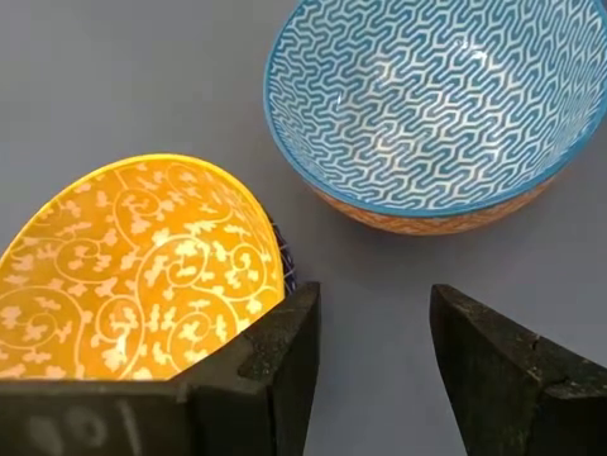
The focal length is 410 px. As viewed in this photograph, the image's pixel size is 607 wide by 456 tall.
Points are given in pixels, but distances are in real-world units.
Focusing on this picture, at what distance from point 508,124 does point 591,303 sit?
0.078m

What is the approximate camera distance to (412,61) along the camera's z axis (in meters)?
0.182

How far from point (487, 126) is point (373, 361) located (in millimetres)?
110

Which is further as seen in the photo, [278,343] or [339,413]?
[339,413]

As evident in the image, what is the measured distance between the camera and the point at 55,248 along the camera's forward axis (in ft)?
0.564

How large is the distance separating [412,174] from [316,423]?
0.110m

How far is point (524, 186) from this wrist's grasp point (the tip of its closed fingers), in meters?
0.054

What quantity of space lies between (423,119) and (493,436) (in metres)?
0.141

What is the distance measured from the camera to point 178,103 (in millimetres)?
255

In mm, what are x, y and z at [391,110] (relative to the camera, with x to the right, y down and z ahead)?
(40, -53, 184)

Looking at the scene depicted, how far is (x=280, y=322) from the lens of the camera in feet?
0.267

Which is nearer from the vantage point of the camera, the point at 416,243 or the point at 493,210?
the point at 493,210

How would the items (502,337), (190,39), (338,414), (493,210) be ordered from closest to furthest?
(502,337)
(493,210)
(338,414)
(190,39)

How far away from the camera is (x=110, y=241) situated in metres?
0.182

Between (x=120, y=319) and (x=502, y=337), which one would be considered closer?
(x=502, y=337)

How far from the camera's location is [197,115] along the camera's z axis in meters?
0.247

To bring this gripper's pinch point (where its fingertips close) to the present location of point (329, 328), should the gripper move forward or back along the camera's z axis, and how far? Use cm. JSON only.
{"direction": "forward", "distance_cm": 7.0}

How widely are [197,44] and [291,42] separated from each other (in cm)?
12.8

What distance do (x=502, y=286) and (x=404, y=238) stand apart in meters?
0.046

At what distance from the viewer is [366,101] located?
0.186 m

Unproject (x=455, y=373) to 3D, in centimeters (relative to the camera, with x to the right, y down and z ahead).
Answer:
(3.3, 3.1, 8.4)

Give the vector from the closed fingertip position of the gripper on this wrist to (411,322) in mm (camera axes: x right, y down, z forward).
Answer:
(26, 20, 60)

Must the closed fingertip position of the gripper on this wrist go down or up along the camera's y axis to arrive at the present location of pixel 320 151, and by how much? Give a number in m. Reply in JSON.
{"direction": "up", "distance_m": 0.052}

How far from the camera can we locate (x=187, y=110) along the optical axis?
0.251 m

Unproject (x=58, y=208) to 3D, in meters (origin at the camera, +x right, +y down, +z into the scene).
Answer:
(-0.095, -0.008, 0.167)

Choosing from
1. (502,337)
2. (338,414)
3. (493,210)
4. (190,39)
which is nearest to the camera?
(502,337)

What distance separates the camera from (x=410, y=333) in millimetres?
167
